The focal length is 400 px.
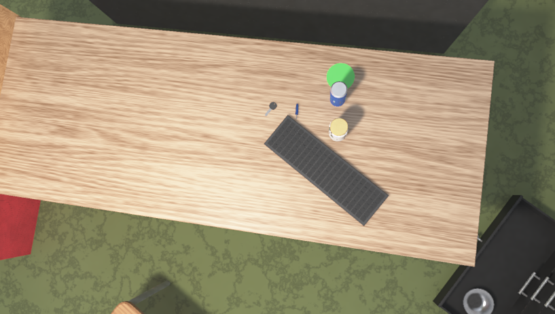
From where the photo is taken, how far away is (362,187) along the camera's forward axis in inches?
52.68

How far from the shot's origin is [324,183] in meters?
1.35

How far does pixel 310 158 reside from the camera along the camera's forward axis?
136.4 centimetres

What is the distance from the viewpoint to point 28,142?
1505 millimetres

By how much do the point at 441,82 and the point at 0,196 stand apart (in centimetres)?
202.9

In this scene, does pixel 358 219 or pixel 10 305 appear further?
pixel 10 305

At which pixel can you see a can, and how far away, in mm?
(338, 93), 1256 mm

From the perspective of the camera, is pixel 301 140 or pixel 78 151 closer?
pixel 301 140

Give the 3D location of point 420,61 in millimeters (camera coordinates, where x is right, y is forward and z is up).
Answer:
(485, 1371, 323)

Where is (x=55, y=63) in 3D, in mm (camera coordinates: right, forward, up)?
(-835, 1525, 354)

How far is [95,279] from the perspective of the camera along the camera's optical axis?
215.9 centimetres

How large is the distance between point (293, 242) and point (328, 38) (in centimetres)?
106.0

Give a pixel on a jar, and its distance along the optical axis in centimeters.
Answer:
(338, 129), 125.9 centimeters

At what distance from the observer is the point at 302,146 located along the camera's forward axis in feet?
4.50

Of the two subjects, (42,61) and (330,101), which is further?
(42,61)

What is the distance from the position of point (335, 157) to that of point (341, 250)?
2.730 ft

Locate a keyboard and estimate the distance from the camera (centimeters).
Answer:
(326, 170), 135.7 centimeters

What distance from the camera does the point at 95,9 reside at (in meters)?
2.32

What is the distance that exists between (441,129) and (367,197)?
335mm

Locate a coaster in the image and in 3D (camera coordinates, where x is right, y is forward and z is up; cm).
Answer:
(340,74), at (21.8, 139.3, 28.3)

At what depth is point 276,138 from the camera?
1384 mm
